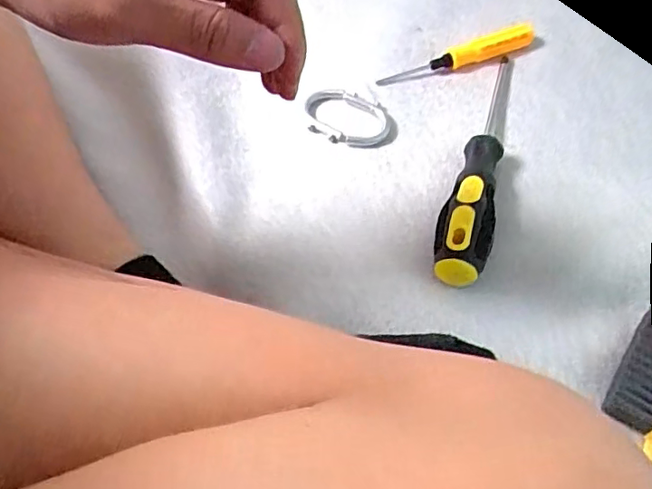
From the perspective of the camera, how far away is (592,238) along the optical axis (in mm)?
347

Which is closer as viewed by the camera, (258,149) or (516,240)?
(516,240)

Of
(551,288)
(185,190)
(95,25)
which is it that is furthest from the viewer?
(185,190)

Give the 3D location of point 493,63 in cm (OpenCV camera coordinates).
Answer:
(12.8, -13.8, 44.9)

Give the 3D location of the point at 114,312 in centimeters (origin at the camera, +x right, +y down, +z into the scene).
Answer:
(-6.8, 2.2, 18.9)

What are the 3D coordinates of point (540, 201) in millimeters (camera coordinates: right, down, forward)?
(135, -27, 372)

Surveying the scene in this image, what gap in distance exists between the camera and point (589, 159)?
0.384m

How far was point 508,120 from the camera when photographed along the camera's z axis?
1.355 ft

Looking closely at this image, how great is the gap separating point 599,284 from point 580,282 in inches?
0.40

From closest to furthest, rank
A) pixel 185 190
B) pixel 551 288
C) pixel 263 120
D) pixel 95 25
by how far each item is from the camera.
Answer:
pixel 95 25 → pixel 551 288 → pixel 185 190 → pixel 263 120

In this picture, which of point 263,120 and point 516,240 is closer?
point 516,240

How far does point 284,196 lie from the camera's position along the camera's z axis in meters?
0.377

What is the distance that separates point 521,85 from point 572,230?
0.448 ft

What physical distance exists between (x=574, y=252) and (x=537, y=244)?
2.1cm

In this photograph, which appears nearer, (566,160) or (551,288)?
(551,288)

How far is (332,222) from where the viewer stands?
0.369 m

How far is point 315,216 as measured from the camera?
14.52 inches

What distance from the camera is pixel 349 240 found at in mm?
361

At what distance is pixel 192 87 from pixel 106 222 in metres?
0.111

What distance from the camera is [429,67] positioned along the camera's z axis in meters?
0.446

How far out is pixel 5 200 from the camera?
1.159ft

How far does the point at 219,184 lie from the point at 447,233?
0.146 m

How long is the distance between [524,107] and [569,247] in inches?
5.01
